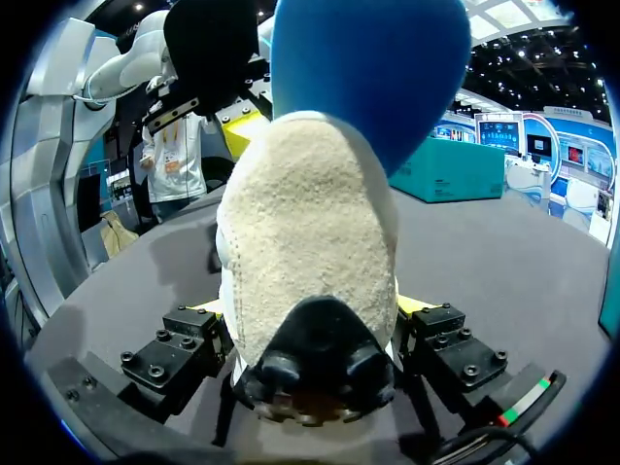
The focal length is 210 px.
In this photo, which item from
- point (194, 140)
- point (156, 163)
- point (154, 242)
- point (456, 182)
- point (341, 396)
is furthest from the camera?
point (194, 140)

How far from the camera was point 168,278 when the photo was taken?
19.4 centimetres

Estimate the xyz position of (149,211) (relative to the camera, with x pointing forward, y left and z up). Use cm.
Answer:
(238.6, 240.8, 27.8)

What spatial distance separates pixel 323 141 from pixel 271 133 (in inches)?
0.71

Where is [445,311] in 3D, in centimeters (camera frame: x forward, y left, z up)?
(7.1, -5.8, -3.5)

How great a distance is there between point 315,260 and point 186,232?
1.172 ft

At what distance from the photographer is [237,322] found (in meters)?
0.063

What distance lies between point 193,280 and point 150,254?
0.142m

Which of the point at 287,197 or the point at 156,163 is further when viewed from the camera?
the point at 156,163

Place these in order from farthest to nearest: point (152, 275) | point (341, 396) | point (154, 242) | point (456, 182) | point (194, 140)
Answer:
1. point (194, 140)
2. point (456, 182)
3. point (154, 242)
4. point (152, 275)
5. point (341, 396)

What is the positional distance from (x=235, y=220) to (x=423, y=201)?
43.3 cm

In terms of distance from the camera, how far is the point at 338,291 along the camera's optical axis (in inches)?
2.42

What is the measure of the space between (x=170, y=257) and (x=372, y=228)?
11.17 inches

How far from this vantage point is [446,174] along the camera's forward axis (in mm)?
359

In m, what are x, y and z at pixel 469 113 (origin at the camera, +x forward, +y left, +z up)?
(4.518, -5.431, 3.972)

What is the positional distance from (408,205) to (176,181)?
3.870 feet

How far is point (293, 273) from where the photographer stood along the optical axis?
62 mm

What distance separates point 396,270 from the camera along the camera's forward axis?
18.7cm

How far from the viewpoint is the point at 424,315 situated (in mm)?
72

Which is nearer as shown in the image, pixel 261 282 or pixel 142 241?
pixel 261 282

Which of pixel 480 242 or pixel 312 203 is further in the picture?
pixel 480 242

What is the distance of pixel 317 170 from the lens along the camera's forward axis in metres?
0.062

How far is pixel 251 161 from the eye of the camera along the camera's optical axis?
64 millimetres
